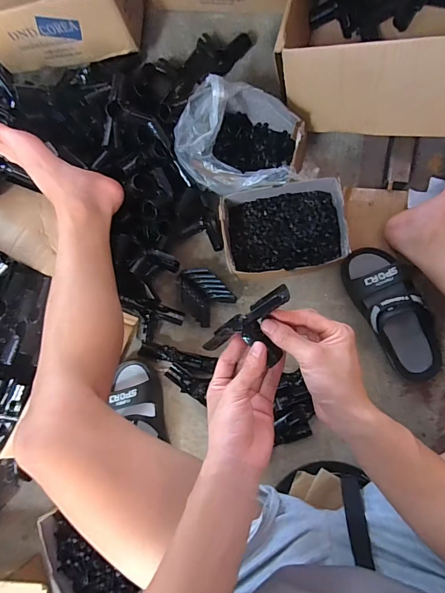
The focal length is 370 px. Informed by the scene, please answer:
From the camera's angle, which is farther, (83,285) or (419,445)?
(83,285)

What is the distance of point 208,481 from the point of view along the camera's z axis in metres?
0.352

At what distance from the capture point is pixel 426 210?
1.996ft

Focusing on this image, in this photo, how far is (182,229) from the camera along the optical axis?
70.5cm

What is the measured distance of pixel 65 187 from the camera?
0.612 meters

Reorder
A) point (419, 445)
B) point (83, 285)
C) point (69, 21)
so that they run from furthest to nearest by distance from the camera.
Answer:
point (69, 21), point (83, 285), point (419, 445)

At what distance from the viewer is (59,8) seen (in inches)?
27.23

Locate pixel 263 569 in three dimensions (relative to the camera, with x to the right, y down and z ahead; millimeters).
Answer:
(47, 317, 424)

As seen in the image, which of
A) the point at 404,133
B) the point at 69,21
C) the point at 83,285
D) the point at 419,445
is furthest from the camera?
the point at 69,21

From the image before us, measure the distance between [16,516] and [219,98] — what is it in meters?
0.895

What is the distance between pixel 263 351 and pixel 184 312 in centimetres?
35.1

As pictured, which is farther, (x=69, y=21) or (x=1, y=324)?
(x=69, y=21)

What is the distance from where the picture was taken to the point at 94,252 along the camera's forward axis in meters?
0.608

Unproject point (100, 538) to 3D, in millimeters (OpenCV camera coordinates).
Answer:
(-151, 301, 459)

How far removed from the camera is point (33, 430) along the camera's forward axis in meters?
0.454

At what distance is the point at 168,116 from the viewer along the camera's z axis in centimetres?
67.9

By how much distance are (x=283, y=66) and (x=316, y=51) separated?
0.060m

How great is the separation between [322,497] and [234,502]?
26.7 cm

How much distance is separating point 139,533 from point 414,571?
32.0 centimetres

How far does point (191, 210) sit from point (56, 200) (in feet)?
0.763

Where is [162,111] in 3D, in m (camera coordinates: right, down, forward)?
(-0.108, -0.334, 0.673)

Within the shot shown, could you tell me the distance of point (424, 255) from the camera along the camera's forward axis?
1.940ft

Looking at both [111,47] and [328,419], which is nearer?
[328,419]
